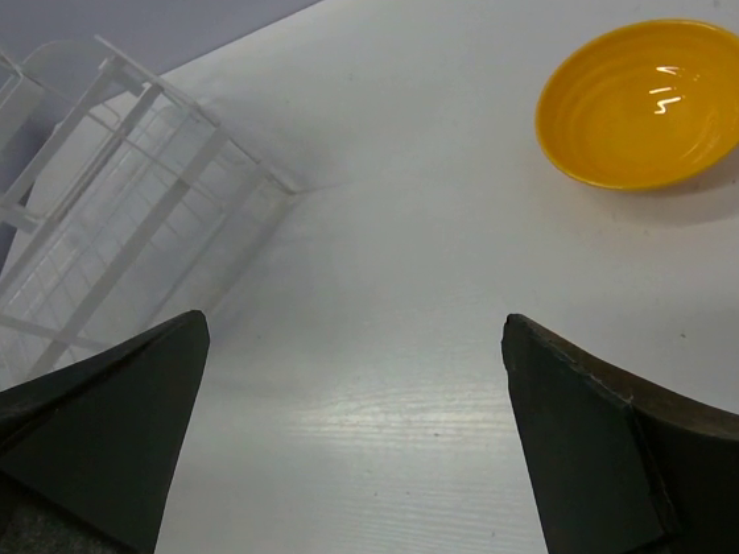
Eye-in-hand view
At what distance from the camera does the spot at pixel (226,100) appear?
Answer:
0.634m
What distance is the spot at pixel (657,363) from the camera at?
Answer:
0.309m
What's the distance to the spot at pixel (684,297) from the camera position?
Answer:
0.314m
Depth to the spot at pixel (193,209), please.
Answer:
0.578m
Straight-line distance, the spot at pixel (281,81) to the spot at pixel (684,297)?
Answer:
0.471m
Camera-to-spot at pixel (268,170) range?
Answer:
0.541m
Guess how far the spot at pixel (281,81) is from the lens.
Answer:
0.594m
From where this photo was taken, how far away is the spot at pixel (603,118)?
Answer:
0.361m
